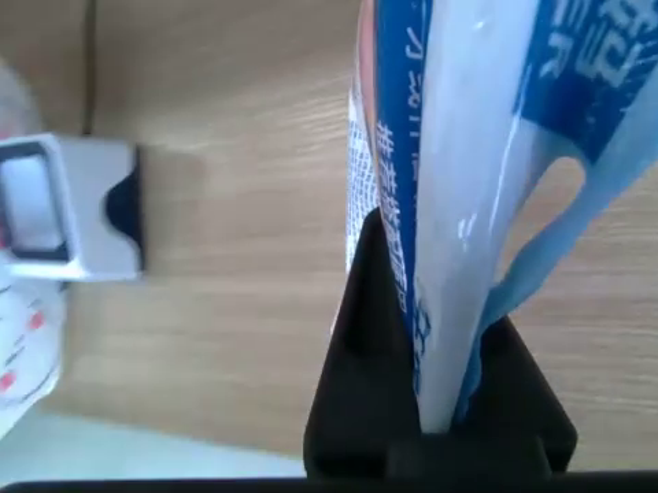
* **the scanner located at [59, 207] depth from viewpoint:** 0.338 m
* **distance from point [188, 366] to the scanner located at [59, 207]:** 0.153 m
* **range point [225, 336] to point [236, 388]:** 0.041 m
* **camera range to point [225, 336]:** 0.353 m
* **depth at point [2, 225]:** 0.374 m
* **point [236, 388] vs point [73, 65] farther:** point [73, 65]
